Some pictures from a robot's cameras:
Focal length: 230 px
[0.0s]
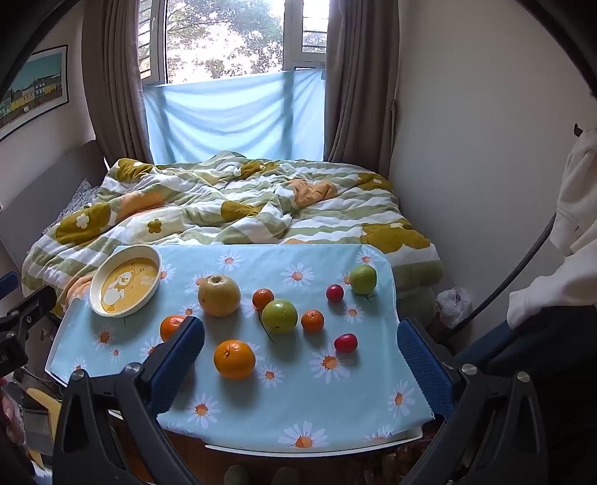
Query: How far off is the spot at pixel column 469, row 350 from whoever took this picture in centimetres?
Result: 31.4 cm
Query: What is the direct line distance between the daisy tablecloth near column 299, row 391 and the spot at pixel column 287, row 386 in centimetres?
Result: 1.9 cm
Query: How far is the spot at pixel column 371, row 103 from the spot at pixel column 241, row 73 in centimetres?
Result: 88.0 cm
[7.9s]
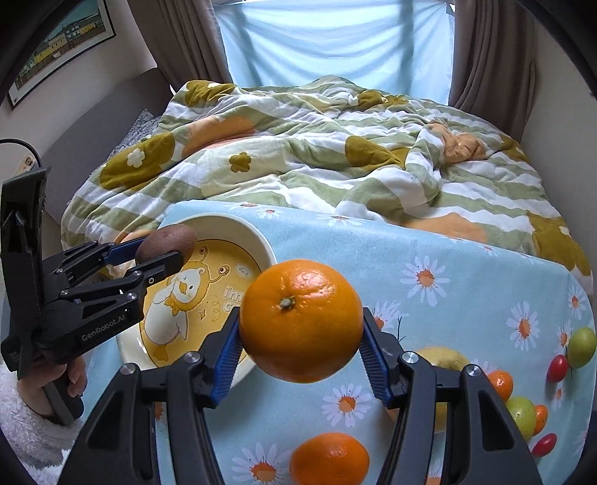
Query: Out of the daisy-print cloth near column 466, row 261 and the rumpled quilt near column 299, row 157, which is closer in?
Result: The daisy-print cloth
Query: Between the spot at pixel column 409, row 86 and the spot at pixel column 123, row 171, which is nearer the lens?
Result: The spot at pixel column 123, row 171
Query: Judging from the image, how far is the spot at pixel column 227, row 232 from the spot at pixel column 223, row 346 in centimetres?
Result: 18.0 cm
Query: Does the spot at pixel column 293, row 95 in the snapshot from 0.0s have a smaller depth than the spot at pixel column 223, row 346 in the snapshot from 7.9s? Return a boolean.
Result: False
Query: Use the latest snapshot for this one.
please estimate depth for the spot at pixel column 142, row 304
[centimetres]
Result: 12.0 cm
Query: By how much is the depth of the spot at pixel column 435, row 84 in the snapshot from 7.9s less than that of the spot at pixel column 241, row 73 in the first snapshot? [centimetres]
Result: 29.6 cm
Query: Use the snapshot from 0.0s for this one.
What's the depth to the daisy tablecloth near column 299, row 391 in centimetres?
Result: 28.0 cm
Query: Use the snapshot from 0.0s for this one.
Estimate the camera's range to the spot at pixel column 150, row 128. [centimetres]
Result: 123.4 cm
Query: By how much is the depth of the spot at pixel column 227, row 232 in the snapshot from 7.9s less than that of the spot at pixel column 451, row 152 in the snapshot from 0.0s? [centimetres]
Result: 46.3 cm
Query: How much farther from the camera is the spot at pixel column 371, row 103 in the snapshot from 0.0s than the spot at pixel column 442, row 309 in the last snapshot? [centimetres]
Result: 96.4 cm
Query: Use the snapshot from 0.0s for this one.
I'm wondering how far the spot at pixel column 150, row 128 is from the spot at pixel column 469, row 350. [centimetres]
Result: 201.9 cm
